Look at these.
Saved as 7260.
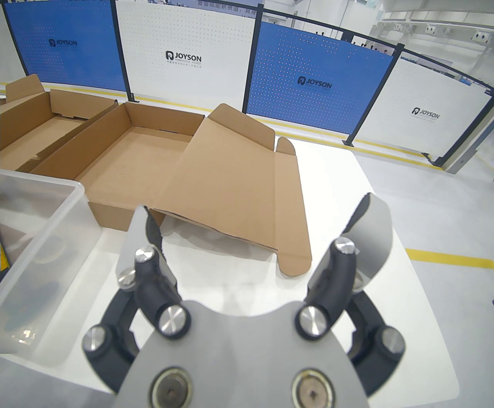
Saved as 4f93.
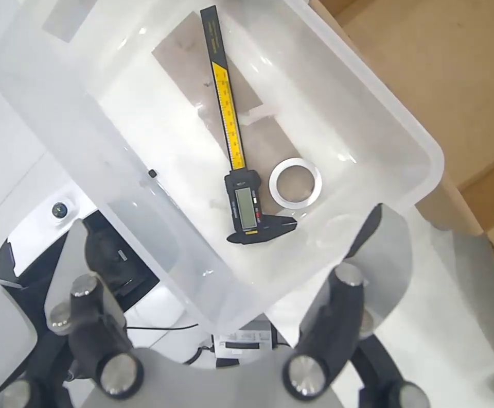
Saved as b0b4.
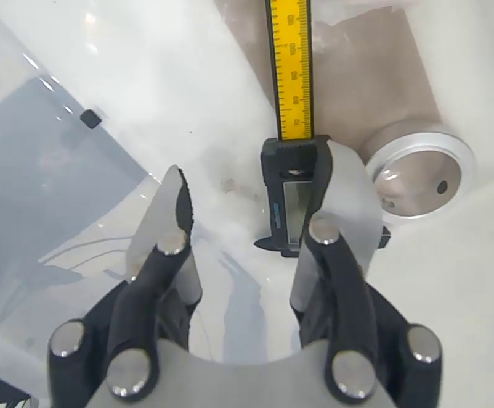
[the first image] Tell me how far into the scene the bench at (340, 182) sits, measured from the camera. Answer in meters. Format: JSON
{"value_m": 0.48}
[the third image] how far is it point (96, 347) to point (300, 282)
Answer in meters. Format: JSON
{"value_m": 0.05}
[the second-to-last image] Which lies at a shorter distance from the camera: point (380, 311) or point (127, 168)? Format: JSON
{"value": "point (380, 311)"}
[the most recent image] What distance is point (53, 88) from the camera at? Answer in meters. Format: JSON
{"value_m": 0.13}
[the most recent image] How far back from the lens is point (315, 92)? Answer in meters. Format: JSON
{"value_m": 0.12}
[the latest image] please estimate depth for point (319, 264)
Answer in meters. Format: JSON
{"value_m": 0.08}
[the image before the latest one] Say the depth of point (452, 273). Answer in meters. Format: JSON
{"value_m": 0.26}
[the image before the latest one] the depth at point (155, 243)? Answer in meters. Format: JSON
{"value_m": 0.20}
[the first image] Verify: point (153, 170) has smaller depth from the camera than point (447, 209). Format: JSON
{"value": true}
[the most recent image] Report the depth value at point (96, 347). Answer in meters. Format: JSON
{"value_m": 0.07}
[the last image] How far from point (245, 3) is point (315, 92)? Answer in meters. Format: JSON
{"value_m": 0.04}
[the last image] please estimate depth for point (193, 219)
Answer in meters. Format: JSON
{"value_m": 0.17}
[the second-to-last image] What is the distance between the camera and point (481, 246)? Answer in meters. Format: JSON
{"value_m": 0.25}
